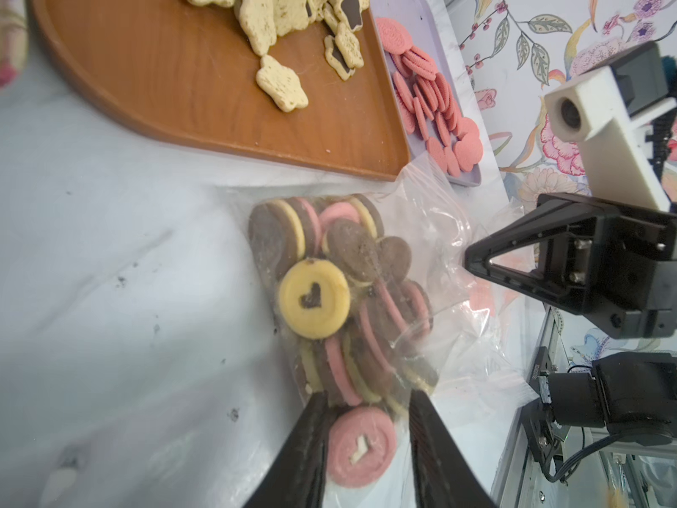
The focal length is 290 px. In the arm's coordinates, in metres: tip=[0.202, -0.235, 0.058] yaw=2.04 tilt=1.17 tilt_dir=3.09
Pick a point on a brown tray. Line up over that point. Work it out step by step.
Brown tray: at (162, 60)
Spot straight below the gripper: (286, 406)
Error right in the picture: about -0.082 m
Error up in the picture: about 0.122 m
Picture right, in the arm's axes = (cos(yaw), sin(yaw)) = (cos(2.04), sin(2.04)) = (-0.452, 0.892)
Picture up, in the arm's axes = (-sin(yaw), cos(yaw)) = (-0.892, -0.452)
Move = error right * picture right + error up * picture up = -0.082 * (-0.452, 0.892) + 0.122 * (-0.892, -0.452) = (-0.072, -0.128) m
Target = tip + move = (0.202, -0.235) + (-0.072, -0.128) = (0.130, -0.363) m
Length of the move = sqrt((-0.072)^2 + (-0.128)^2) = 0.147 m
Already lined up (within 0.02 m)? 0.147 >= 0.02, so no
